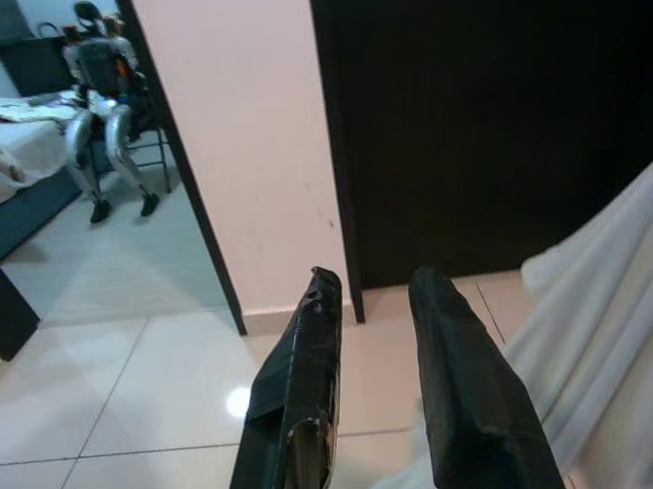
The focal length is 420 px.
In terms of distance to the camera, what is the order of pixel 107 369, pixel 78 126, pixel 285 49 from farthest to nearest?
pixel 78 126
pixel 107 369
pixel 285 49

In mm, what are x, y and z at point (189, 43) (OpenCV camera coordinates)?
(-257, -367, 756)

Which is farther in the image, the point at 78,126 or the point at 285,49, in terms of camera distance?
the point at 78,126

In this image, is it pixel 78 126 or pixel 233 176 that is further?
pixel 78 126

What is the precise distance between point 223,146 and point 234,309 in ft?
1.460

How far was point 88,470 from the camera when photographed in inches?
34.95

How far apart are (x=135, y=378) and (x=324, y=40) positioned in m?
0.925

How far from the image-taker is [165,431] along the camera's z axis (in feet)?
3.080

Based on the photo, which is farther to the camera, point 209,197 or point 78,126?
point 78,126

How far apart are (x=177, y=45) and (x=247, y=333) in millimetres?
724

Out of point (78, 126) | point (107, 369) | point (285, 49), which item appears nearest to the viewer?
point (285, 49)

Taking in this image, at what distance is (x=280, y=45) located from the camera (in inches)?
30.24

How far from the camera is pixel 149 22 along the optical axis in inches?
28.78

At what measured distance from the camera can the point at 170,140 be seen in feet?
2.823

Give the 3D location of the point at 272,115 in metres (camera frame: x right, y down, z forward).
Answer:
(-0.116, -0.260, 0.840)

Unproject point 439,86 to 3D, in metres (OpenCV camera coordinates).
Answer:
(0.229, -0.332, 0.873)

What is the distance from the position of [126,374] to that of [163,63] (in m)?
0.777

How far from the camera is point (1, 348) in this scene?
3.722 feet

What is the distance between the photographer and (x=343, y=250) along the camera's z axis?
3.355 feet

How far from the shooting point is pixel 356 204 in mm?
1019

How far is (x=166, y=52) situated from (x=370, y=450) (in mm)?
881

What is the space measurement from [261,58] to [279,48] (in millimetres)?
38

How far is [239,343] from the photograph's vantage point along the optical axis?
3.680 ft
